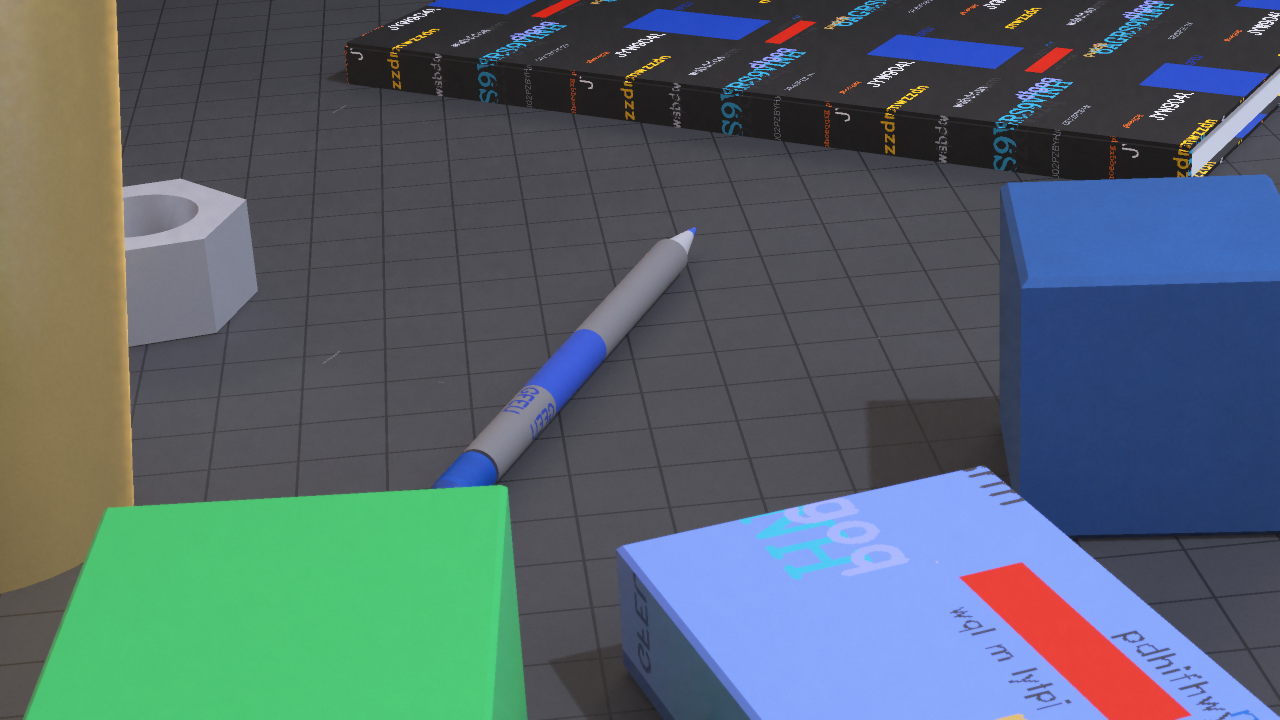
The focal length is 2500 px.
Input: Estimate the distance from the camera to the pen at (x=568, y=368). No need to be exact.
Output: About 46 centimetres
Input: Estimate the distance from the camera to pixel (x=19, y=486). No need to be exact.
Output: About 40 centimetres
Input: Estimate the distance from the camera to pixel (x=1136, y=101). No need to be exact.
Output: About 57 centimetres
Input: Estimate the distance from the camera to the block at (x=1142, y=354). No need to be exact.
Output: About 39 centimetres
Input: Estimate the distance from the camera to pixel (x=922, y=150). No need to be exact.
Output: About 57 centimetres
